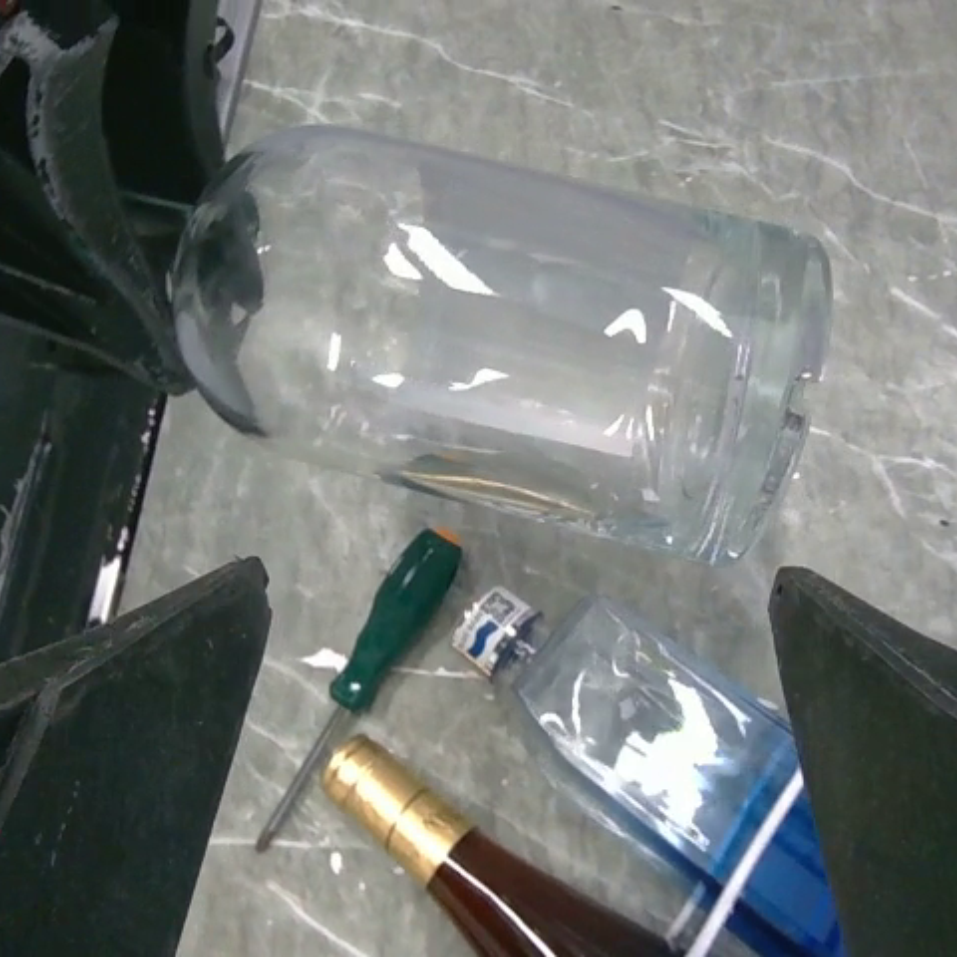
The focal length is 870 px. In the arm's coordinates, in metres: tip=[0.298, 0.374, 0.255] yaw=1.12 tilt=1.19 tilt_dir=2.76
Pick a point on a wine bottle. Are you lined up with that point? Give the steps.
Wine bottle: pixel (523, 916)
Where the gripper would land if it went straight down: (624, 687)
Error right in the image ≈ -0.035 m
Error up in the image ≈ -0.084 m
Image right, in the arm's axes = (cos(yaw), sin(yaw)) = (cos(1.12), sin(1.12)) = (0.436, 0.900)
Image up, in the arm's axes = (-sin(yaw), cos(yaw)) = (-0.900, 0.436)
Move = error right · image right + error up · image up = -0.035 · (0.436, 0.900) + (-0.084) · (-0.900, 0.436) = (0.060, -0.068) m
Target = tip + move = (0.298, 0.374) + (0.060, -0.068) = (0.358, 0.306) m
Length of the move = √(0.060² + (-0.068)²) = 0.091 m
Lined up (within 0.02 m)? 0.091 ≥ 0.02, so no
